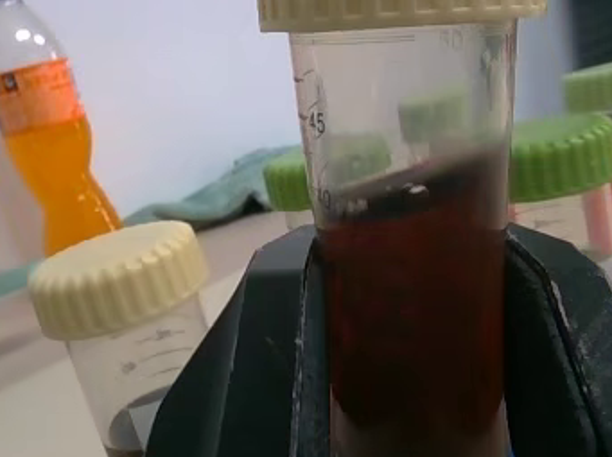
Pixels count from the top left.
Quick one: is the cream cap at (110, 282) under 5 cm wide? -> yep
